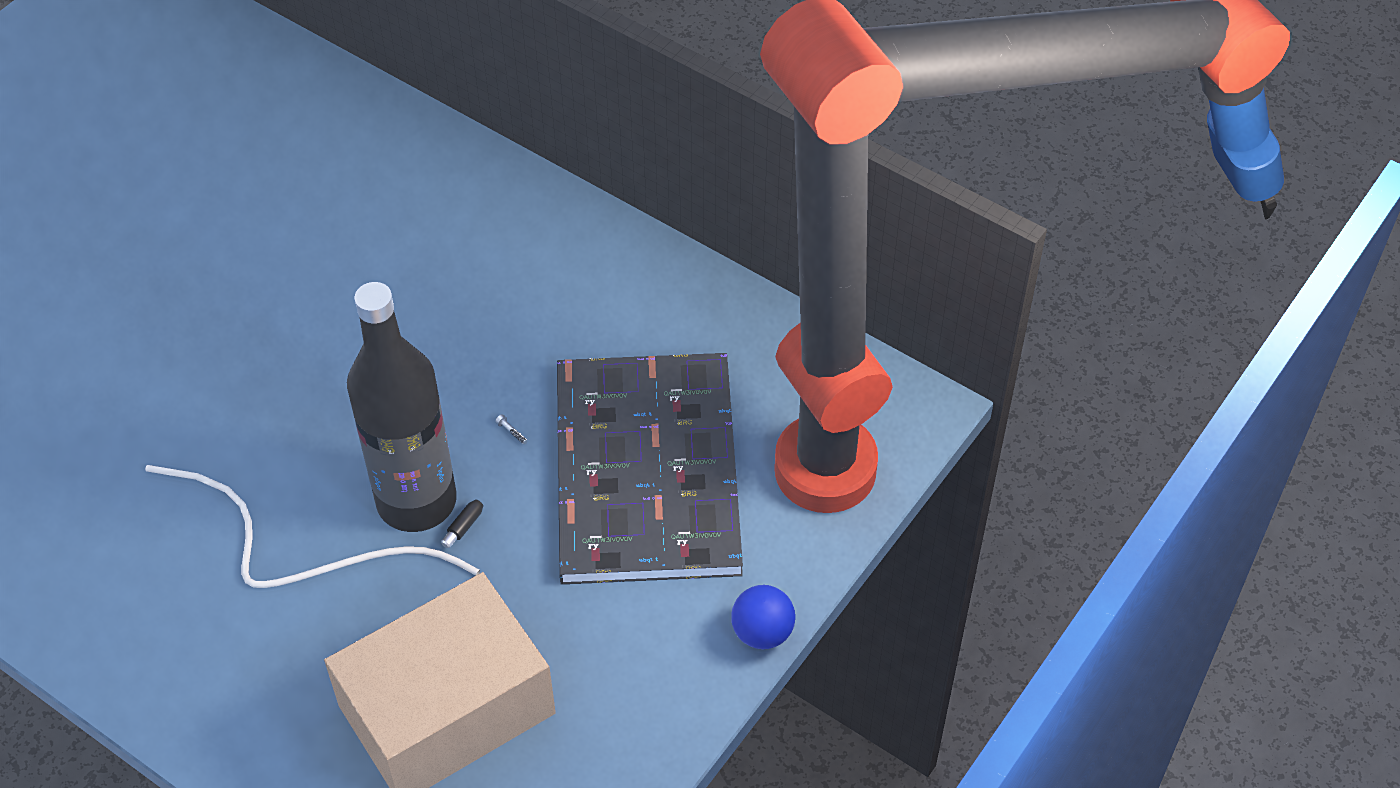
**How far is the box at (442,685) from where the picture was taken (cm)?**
About 168 cm

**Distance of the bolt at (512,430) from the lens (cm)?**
About 193 cm

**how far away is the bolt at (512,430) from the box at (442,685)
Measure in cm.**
About 33 cm

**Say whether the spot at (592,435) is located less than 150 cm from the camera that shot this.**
No

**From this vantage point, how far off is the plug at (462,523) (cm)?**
About 186 cm

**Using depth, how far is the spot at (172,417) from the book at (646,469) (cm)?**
About 47 cm

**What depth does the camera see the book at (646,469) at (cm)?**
About 189 cm

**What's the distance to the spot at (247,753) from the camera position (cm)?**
About 174 cm

